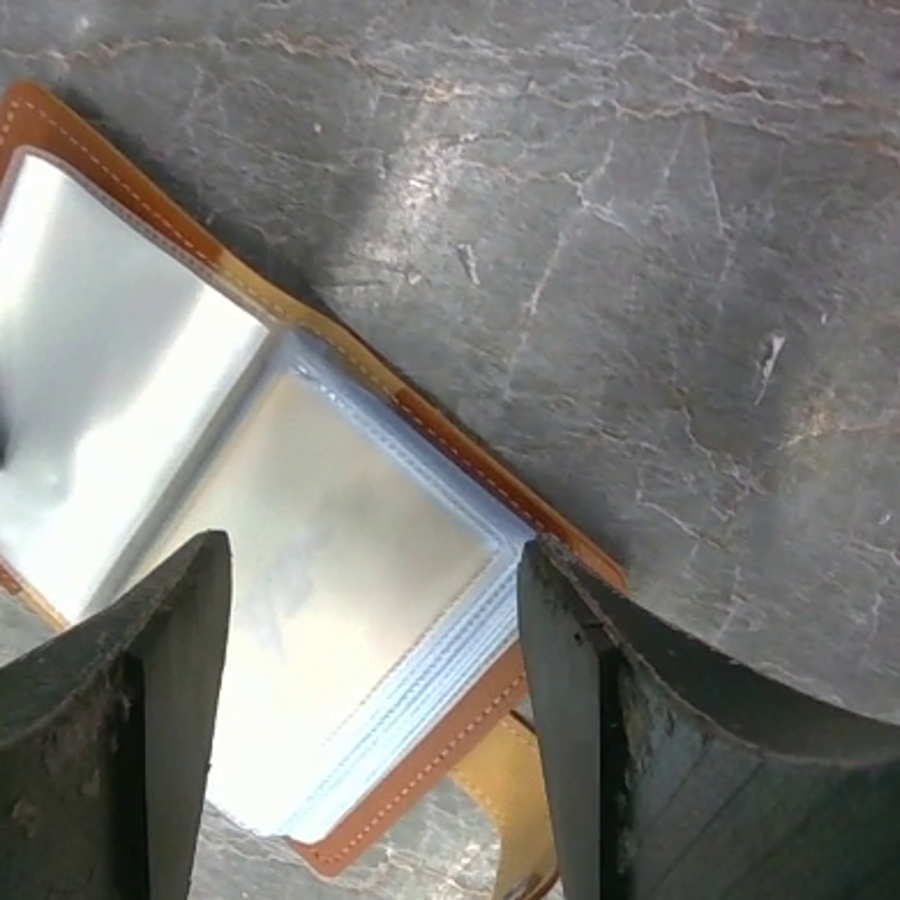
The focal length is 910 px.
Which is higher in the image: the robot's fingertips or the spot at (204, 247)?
The spot at (204, 247).
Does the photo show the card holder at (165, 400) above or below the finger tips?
Above.
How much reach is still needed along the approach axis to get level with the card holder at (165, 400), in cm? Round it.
5 cm.
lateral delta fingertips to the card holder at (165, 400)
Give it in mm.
Left 42 mm.
